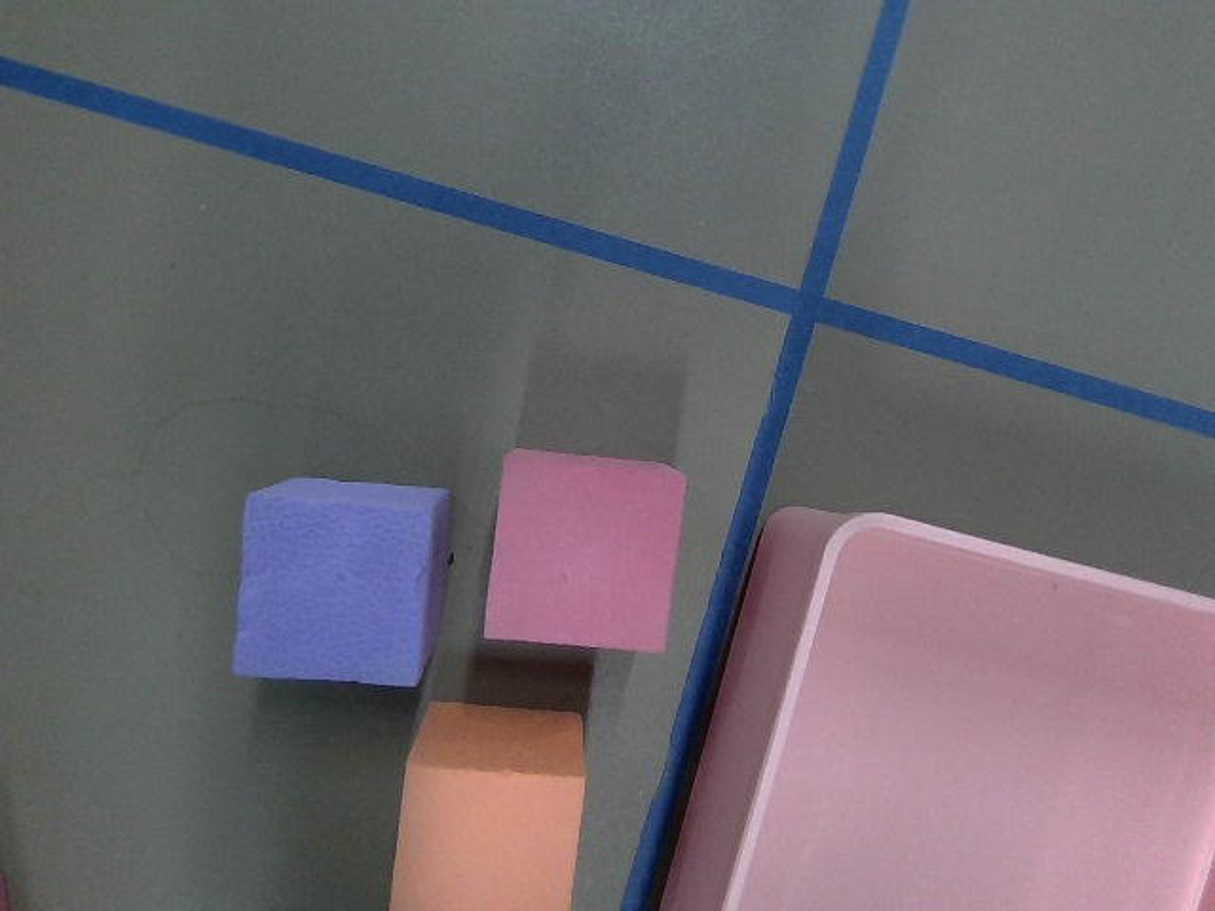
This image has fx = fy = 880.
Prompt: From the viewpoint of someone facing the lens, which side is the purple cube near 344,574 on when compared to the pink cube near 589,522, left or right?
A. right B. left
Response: A.

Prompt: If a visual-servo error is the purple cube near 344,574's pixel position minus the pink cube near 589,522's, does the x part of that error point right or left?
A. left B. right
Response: A.

